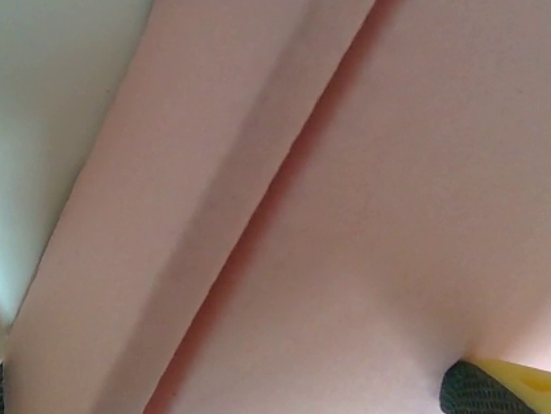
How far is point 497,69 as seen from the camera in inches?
2.95

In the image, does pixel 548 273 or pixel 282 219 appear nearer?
pixel 282 219

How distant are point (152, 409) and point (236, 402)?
0.52 inches

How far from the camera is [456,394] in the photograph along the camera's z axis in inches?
3.80

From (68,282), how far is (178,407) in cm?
2.5

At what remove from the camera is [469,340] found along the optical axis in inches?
3.93

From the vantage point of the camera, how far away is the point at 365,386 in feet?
0.303

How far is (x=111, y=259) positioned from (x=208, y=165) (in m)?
0.021

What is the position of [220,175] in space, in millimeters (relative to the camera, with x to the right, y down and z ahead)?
(-6, -4, 61)

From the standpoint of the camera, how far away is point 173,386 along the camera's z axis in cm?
7.2

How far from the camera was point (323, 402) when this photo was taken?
89mm

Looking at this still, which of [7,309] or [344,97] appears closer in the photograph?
[344,97]

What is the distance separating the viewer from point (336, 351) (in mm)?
85

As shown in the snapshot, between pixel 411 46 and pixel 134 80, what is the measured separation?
0.129 feet

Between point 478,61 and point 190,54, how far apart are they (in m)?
0.038

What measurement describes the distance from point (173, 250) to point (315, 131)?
22 mm

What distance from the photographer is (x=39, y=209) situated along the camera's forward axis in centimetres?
8.4

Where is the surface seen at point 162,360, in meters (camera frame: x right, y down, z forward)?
(-0.015, 0.020, 0.069)

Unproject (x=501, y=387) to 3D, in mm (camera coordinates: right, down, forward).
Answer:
(33, 26, 83)

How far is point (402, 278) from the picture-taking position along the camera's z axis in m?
0.084

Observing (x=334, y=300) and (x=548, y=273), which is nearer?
(x=334, y=300)
